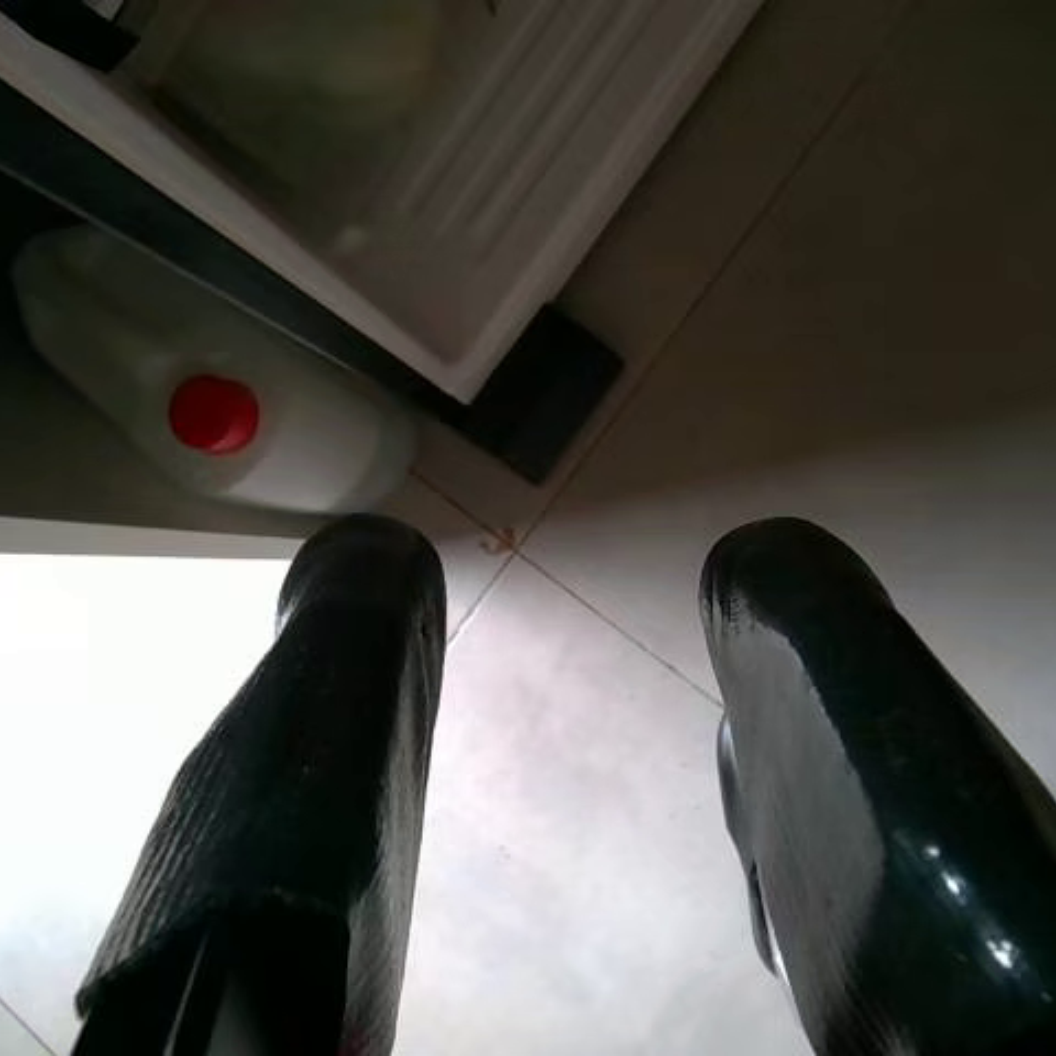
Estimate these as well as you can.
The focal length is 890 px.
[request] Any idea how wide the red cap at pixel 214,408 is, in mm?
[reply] 44 millimeters
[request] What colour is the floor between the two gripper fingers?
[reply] The floor there is white.
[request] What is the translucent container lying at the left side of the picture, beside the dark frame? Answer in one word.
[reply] Jug
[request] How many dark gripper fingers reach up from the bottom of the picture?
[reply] Two gripper fingers
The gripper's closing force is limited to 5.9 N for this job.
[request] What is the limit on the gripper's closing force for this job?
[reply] 5.9 N
